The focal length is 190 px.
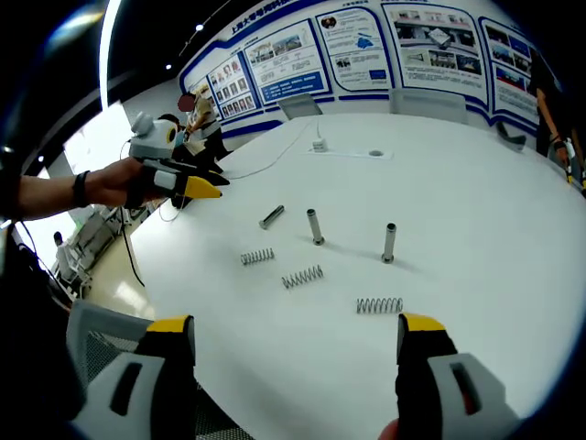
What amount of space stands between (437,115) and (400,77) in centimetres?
118.1

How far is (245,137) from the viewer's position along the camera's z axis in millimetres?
3259

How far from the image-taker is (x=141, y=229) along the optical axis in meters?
0.550

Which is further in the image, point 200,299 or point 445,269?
point 200,299

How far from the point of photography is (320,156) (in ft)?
1.735

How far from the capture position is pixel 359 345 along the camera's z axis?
163 millimetres

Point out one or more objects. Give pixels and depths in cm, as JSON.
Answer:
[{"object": "springs", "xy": [302, 276], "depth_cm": 24.7}]

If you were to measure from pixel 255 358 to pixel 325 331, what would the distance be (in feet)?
0.281

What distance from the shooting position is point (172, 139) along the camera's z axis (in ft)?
0.790

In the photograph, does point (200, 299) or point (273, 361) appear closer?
point (273, 361)

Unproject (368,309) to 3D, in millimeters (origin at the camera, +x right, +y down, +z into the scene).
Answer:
(79, 90, 188)

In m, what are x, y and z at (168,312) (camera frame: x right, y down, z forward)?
(-0.218, 0.143, 0.250)

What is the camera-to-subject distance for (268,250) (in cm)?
29.9

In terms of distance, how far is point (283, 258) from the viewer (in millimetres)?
279

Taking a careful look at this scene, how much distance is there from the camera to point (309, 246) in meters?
0.285

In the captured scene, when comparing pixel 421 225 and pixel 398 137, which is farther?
pixel 398 137

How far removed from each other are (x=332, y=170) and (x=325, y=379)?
0.414m

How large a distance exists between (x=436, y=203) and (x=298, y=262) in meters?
0.260
